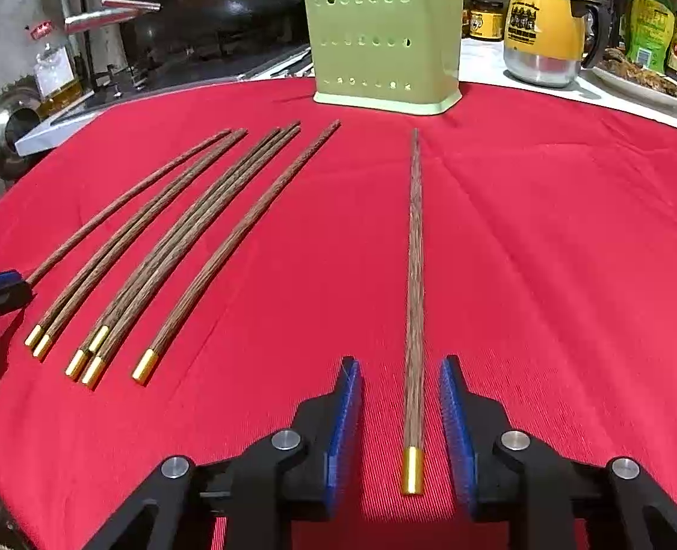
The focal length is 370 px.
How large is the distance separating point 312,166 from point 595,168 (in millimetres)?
206

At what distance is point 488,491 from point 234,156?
0.943ft

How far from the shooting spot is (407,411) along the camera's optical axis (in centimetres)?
12.0

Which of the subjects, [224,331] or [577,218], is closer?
[224,331]

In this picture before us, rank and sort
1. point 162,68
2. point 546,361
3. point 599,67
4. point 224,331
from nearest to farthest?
point 546,361, point 224,331, point 599,67, point 162,68

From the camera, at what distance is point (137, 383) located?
0.14 meters

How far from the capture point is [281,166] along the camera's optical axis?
257 mm

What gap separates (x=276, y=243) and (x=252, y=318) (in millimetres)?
50

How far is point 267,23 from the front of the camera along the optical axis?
0.57 m

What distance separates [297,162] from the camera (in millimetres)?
250

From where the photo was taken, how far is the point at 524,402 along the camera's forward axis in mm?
114

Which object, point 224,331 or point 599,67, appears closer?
point 224,331

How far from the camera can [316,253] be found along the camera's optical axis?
0.19 meters

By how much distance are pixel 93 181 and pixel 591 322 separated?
425 mm

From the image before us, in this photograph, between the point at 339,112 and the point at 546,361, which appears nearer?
the point at 546,361

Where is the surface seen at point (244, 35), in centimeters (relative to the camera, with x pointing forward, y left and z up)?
(59.2, 20.0, 45.4)

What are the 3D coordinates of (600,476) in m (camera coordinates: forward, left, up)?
(0.054, -0.053, -0.043)

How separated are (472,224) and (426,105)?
16.2cm

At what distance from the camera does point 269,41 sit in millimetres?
618

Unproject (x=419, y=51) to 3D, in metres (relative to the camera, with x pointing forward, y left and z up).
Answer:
(0.260, -0.060, 0.184)

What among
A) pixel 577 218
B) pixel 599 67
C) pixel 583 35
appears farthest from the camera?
pixel 599 67

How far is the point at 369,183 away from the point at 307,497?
0.633ft

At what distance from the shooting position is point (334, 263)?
178mm
